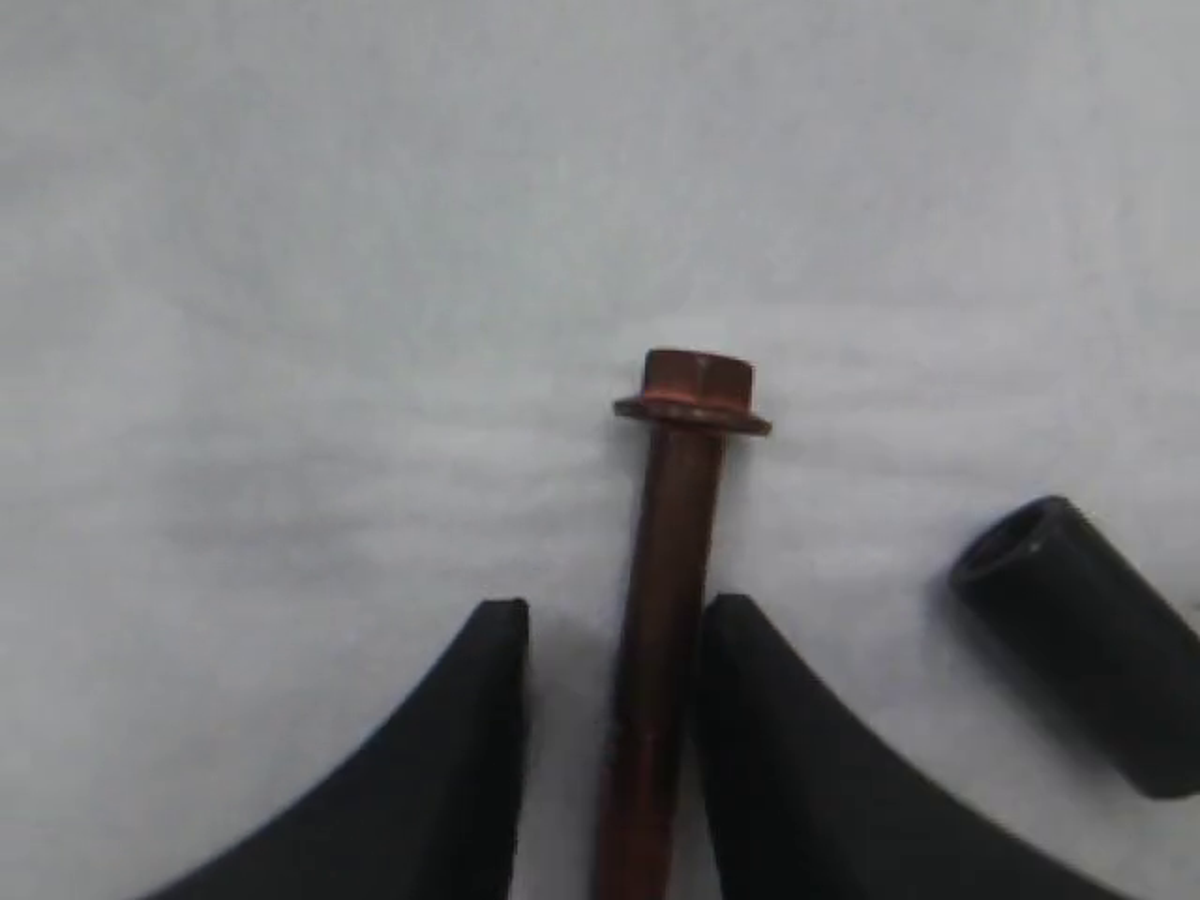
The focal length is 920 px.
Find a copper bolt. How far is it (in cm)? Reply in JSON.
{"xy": [694, 398], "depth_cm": 10.5}
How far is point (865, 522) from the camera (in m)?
0.118
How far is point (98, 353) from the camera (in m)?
0.130
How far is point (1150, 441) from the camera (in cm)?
11.6
